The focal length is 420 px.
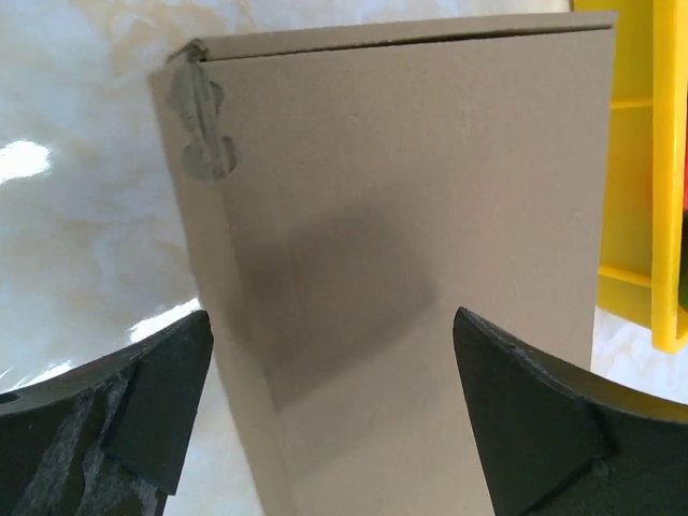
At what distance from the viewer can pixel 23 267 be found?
0.146 m

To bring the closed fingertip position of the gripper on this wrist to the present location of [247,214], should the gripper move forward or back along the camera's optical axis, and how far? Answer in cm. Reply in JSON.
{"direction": "back", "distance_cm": 3.4}

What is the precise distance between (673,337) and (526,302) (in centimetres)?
18.5

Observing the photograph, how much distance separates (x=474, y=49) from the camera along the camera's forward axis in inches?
5.61

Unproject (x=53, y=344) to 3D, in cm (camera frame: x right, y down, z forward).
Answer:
(-11.0, 3.1, 15.7)

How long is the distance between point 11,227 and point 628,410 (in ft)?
0.588

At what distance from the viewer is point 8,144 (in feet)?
0.447

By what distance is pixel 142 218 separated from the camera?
0.162 m

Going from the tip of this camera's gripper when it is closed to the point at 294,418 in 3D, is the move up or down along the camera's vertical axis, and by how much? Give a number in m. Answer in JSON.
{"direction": "down", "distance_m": 0.031}

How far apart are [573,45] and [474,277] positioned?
0.334ft

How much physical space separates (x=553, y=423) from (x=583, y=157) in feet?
0.481

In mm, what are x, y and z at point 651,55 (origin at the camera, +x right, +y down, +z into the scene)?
(162, -108, 219)

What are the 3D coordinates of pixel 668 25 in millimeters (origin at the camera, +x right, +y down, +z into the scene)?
(159, -116, 204)

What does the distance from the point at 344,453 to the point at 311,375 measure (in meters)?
0.037

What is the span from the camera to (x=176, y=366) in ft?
0.372

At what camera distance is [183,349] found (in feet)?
0.390

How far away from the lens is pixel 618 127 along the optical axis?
0.256 meters

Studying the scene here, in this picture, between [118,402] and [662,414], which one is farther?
[118,402]

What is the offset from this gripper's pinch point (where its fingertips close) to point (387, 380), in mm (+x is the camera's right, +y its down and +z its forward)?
(20, 23, 5)

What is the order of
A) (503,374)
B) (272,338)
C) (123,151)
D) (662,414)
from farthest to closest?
1. (123,151)
2. (272,338)
3. (503,374)
4. (662,414)

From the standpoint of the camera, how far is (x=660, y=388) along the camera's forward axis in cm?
47.0

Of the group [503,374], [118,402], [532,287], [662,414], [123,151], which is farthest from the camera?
[532,287]

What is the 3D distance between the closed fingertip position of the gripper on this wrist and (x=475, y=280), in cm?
6.1

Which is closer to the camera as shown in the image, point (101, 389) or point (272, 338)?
point (101, 389)

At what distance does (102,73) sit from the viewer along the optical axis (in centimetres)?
14.4

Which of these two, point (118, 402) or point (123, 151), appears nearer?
point (118, 402)
